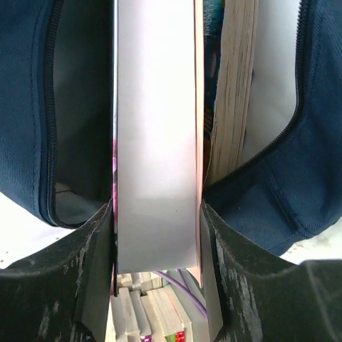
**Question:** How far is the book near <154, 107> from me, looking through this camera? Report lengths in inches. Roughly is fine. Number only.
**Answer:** 5

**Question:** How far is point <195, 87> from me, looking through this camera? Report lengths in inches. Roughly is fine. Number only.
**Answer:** 5

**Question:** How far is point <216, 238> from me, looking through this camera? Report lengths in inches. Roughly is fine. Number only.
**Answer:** 4

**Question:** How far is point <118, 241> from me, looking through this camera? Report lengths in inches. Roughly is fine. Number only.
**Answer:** 5

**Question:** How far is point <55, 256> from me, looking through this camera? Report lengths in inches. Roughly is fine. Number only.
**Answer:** 3

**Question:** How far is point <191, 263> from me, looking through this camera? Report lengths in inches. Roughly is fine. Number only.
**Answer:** 6

